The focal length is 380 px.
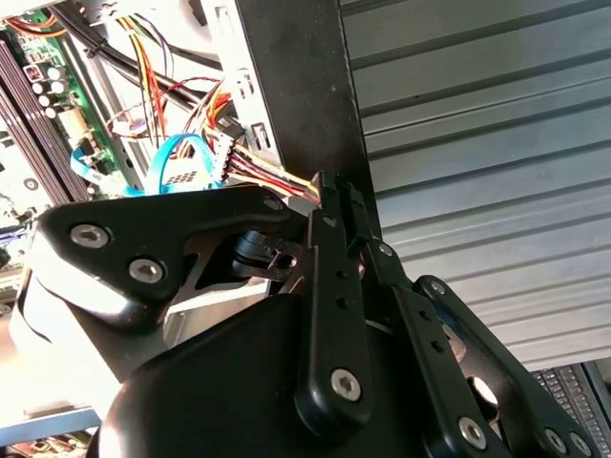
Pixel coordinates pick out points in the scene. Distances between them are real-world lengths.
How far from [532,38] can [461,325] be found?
0.981 feet

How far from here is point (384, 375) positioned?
0.080 meters

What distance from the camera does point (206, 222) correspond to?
0.308ft

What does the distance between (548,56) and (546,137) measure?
7.1 cm

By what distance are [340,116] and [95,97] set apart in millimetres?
245

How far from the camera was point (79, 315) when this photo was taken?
68 mm

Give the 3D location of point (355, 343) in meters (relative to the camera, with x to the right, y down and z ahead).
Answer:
(0.010, 0.023, 0.076)

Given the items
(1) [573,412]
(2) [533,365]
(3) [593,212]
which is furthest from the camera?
(1) [573,412]

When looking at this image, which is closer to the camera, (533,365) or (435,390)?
(435,390)

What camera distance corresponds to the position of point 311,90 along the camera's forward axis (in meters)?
0.148

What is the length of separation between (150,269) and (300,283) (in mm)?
36

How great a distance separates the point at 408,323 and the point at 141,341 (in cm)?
5.9

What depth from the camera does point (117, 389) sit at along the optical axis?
0.206 ft

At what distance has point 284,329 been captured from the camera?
0.079 m

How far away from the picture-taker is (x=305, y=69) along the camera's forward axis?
144 millimetres

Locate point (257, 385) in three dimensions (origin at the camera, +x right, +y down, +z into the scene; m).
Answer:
(-0.008, 0.027, 0.065)

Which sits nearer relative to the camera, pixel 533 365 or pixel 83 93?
pixel 83 93

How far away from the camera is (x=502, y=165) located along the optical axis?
0.356 m

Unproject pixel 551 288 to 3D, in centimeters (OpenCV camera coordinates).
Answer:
(28.4, 7.1, 43.0)

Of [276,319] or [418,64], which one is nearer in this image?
[276,319]

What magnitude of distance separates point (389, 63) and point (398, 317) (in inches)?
10.66

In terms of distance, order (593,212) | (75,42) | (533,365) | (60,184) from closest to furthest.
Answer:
(75,42)
(60,184)
(593,212)
(533,365)

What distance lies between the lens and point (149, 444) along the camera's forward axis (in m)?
0.050
